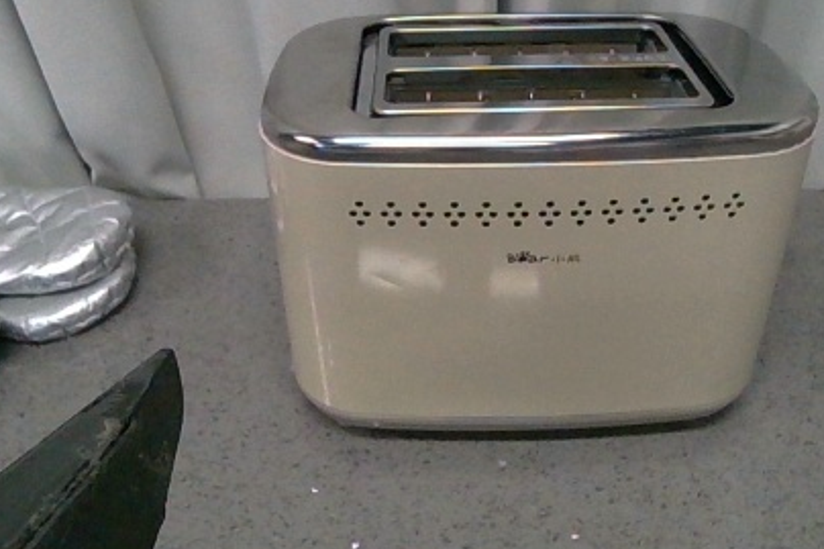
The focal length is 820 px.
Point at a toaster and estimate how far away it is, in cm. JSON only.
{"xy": [535, 209], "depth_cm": 34.4}
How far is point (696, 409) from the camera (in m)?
0.419
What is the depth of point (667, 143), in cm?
33.4
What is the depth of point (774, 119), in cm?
34.4
